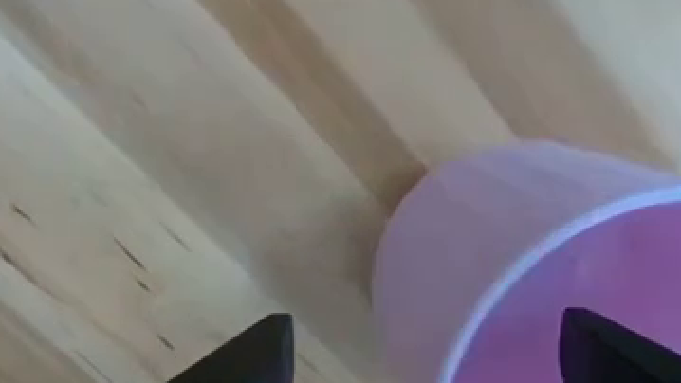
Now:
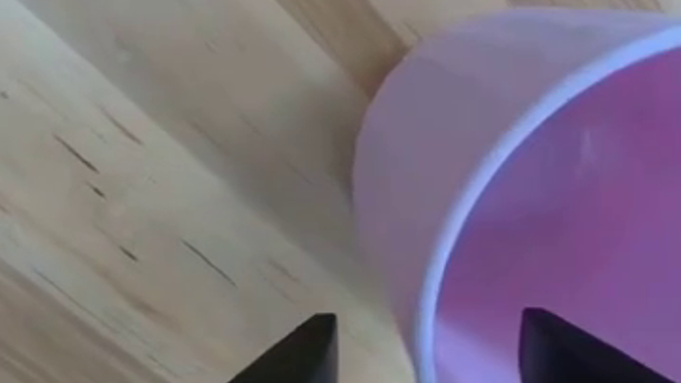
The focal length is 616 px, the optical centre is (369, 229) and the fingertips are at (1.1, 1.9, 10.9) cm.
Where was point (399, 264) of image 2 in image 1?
[416, 358]
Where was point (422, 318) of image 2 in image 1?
out of view
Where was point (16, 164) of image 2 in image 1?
[75, 260]
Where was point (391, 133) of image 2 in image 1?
[409, 252]
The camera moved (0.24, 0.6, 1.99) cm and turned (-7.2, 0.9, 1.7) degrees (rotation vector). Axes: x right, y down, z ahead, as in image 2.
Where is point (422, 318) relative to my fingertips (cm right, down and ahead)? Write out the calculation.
Match in image 1: out of view, so can't triangulate
Depth ~ 8.5 cm
Right of the camera = (x - centre x) * depth / focal length = (422 - 369) * 8.5 / 616 = 0.7 cm
Down from the camera = (y - centre y) * depth / focal length = (318 - 229) * 8.5 / 616 = 1.2 cm
From the fingertips = (right, down, depth) - fingertips = (0.7, 1.2, 8.5) - (1.1, 1.9, 10.9) = (-0.4, -0.7, -2.4) cm
Is that point where the fingertips would close? maybe
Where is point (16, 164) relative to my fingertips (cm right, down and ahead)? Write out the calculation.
Match in image 1: (75, 260)
Lens distortion: small
Corrected for the turn = (75, 260) rotated by (7.2, -0.9, -1.7) degrees = (63, 191)
Disparity in x = 63 - 16 = 47 px
Pixels from centre = 63 - 369 = -306 px
Depth = (focal length * move right - pixels from centre * move ahead) / disparity = (616 * 0.24 - (-306) * 1.99) / 47 = (147.84 - (-608.94)) / 47 = 756.78 / 47 = 16.1 cm
Right of the camera = (x - centre x) * depth / focal length = (16 - 369) * 16.1 / 616 = -9.2 cm
Down from the camera = (y - centre y) * depth / focal length = (164 - 229) * 16.1 / 616 = -1.7 cm
From the fingertips = (right, down, depth) - fingertips = (-9.2, -1.7, 16.1) - (1.1, 1.9, 10.9) = (-10.3, -3.6, 5.2) cm
Is that point where the fingertips would close? no
